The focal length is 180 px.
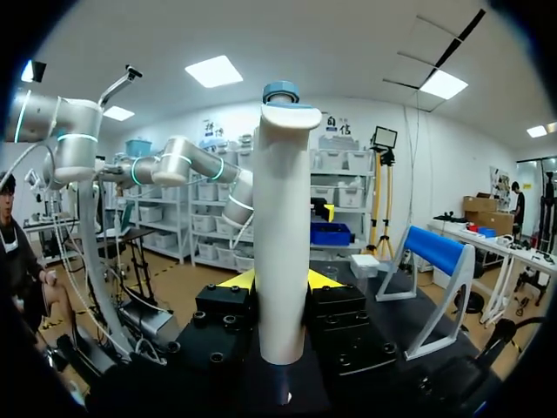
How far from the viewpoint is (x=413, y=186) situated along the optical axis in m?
2.272

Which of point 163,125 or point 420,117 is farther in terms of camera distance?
point 163,125

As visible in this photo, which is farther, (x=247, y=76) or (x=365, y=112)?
(x=365, y=112)

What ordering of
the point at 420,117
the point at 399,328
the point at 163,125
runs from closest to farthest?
the point at 399,328 → the point at 420,117 → the point at 163,125

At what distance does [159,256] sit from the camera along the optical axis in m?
2.493

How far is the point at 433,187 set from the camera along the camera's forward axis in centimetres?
220.5

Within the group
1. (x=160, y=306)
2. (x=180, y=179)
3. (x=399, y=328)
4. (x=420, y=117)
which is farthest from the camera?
(x=420, y=117)

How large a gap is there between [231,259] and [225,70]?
2408mm

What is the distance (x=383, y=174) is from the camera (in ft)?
7.599

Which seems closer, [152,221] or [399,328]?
[399,328]

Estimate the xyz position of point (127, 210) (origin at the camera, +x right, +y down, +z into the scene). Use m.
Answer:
(-1.409, 0.062, 1.231)

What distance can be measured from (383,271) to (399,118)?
8.668ft

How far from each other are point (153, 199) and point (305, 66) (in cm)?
289.6

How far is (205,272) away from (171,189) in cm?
129.5

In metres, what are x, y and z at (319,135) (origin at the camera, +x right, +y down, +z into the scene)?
(0.542, -0.982, 2.490)

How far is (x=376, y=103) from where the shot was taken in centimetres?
231.0

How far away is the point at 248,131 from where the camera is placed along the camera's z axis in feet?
8.759

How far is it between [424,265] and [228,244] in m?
2.985

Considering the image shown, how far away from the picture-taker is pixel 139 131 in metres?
3.119

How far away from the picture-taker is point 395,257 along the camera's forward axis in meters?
0.491

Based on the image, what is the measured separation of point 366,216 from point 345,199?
678 mm

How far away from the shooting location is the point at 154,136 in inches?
118.60

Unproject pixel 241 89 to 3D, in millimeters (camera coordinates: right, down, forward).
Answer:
(-612, -1714, 2330)
